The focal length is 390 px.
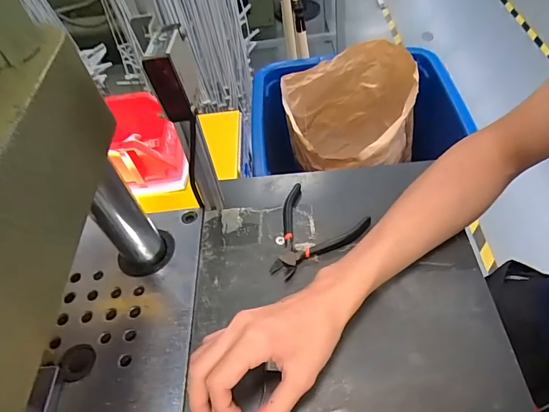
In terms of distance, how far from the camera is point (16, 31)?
0.845 ft

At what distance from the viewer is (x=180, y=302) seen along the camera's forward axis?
40.5 cm

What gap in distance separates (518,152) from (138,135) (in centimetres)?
53.9

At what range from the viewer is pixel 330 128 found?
3.712 ft

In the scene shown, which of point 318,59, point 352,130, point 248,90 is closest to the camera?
point 318,59

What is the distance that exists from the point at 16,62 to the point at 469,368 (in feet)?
1.336

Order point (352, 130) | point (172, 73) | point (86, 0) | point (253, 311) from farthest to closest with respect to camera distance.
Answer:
point (86, 0) → point (352, 130) → point (253, 311) → point (172, 73)

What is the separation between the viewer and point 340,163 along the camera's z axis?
2.393ft

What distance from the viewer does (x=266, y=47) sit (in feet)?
7.958

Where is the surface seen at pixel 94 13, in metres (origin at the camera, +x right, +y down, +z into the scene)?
(-1.027, -1.102, 2.461)

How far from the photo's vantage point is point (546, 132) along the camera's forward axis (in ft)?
1.171

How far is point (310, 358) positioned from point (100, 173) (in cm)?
24.4

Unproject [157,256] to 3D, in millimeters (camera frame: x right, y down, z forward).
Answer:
(-128, 58, 443)

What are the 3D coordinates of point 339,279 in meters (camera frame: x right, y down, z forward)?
(0.059, 0.067, 0.344)

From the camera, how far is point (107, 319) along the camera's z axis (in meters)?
0.404

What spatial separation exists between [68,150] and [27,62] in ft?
0.295

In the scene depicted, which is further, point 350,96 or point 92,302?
point 350,96

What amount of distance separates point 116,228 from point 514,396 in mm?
395

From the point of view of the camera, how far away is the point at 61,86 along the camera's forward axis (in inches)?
12.09

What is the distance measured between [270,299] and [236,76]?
126.0 centimetres

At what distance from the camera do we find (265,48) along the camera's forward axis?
2.426 metres

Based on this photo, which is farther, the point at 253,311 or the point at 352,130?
the point at 352,130

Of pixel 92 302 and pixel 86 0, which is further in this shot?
pixel 86 0
